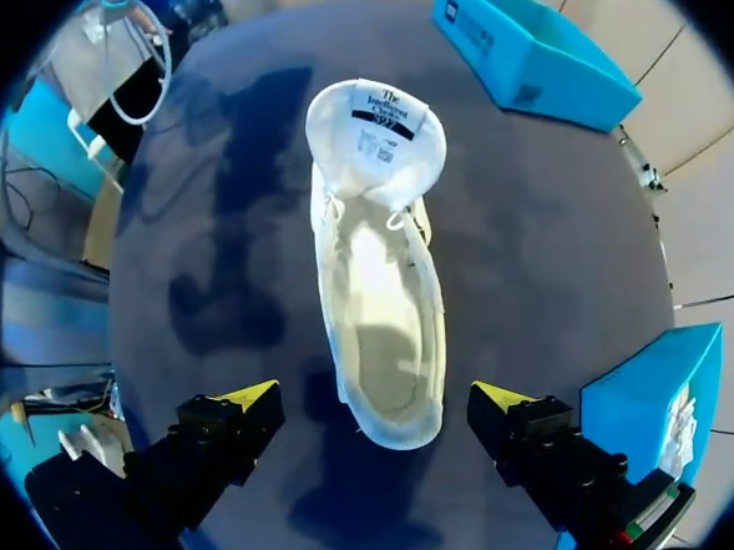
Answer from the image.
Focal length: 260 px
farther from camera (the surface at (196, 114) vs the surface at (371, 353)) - the surface at (196, 114)
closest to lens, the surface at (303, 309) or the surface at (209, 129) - the surface at (303, 309)
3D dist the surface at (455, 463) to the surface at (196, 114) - 634mm
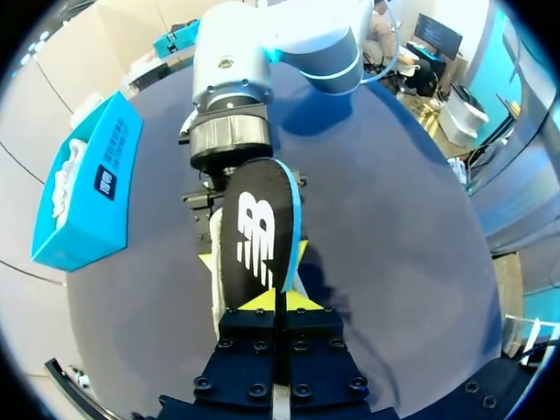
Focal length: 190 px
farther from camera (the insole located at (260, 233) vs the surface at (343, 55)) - the surface at (343, 55)
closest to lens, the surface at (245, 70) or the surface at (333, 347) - the surface at (333, 347)
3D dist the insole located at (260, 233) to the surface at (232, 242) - 27mm
